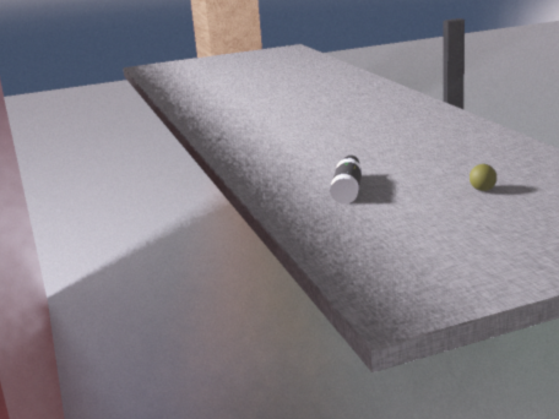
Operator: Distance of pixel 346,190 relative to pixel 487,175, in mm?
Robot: 213
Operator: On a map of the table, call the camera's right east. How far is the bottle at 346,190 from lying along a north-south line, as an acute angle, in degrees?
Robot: 12
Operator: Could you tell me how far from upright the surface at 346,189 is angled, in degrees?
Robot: 0
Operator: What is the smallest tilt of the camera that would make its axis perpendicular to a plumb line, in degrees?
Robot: 22
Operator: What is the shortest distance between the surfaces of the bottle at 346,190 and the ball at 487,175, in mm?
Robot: 167
